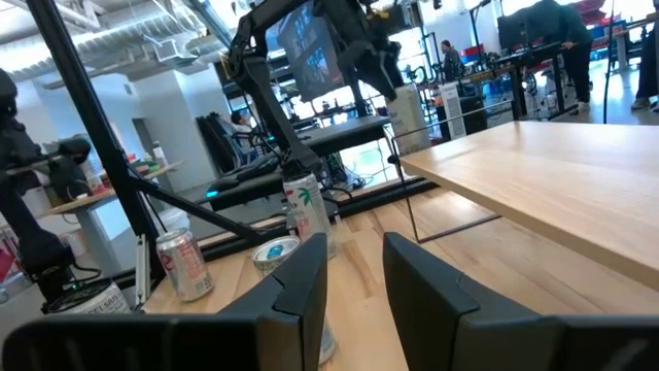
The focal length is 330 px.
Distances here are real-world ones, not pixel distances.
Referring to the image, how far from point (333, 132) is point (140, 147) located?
4335mm

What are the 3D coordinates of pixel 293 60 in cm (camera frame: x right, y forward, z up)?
(-15.0, 151.4, 57.8)

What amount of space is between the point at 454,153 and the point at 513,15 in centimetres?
414.8

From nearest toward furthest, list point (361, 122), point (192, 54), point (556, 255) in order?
1. point (556, 255)
2. point (361, 122)
3. point (192, 54)

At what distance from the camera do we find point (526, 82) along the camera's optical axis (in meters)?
4.19

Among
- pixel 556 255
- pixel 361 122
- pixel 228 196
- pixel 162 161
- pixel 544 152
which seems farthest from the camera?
pixel 162 161

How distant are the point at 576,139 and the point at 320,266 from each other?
1.265 feet

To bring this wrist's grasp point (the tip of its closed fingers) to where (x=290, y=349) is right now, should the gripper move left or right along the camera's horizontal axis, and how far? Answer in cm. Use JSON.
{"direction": "left", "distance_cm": 1.6}

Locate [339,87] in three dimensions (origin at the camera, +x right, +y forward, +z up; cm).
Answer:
(4.3, 118.2, 35.6)

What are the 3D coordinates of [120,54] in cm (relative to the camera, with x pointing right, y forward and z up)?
(-266.0, 428.3, 172.7)

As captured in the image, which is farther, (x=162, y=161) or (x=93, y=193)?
(x=162, y=161)

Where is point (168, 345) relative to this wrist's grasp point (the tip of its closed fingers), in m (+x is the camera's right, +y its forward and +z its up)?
(-0.028, -0.073, 0.001)

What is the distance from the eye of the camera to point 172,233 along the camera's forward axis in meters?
0.58

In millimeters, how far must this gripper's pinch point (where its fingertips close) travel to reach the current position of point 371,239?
521

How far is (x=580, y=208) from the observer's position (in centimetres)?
22.1

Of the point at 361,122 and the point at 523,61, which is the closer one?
the point at 361,122

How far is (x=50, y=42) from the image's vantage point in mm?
628

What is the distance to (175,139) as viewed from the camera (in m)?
4.89

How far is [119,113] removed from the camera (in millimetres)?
4514

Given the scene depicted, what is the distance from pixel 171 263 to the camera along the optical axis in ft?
1.85

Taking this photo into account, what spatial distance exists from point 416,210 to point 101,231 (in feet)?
8.49

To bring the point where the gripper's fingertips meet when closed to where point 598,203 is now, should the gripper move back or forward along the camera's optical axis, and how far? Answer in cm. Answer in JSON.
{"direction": "forward", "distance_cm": 11.1}

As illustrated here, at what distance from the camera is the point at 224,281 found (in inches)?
25.01

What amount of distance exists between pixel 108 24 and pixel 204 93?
4.712ft

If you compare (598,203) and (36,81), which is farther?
(36,81)

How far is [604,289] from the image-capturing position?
343 millimetres

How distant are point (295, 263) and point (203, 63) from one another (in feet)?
17.67
